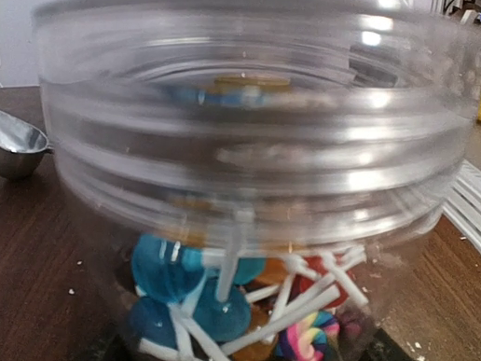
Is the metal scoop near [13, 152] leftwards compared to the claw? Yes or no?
yes
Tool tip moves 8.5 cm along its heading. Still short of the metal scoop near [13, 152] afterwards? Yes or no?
yes
